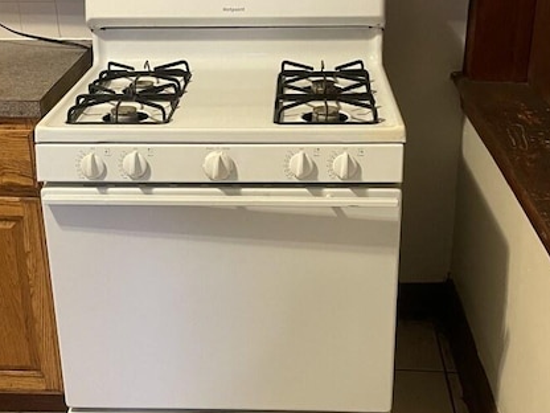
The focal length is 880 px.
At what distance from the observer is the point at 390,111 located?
69.8 inches

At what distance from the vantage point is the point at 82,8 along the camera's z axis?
2358 millimetres

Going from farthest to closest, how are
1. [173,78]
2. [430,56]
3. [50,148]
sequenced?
[430,56]
[173,78]
[50,148]

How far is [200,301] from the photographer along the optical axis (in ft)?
5.88

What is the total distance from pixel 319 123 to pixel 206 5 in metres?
0.55

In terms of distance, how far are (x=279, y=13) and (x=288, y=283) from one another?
69 centimetres

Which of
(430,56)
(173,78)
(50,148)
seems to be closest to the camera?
(50,148)

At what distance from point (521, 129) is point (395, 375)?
81 cm

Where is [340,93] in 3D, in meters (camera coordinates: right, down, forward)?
(0.14, -0.24, 1.88)

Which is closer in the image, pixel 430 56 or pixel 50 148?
pixel 50 148

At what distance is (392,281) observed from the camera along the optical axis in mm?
1769

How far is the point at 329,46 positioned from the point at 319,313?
2.27 feet

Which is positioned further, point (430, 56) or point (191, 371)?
point (430, 56)

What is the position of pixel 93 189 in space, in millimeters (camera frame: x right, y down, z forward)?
(-356, -32, 1705)

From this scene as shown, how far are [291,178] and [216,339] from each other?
399mm

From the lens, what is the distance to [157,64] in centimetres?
214

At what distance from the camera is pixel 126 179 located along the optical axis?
5.53 feet

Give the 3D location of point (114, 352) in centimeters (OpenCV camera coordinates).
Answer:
(-34, 31, 186)

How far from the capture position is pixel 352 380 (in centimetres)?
187

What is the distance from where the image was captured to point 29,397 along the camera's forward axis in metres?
2.20

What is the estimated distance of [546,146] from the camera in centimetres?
185

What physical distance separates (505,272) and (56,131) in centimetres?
103

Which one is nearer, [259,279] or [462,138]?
[259,279]
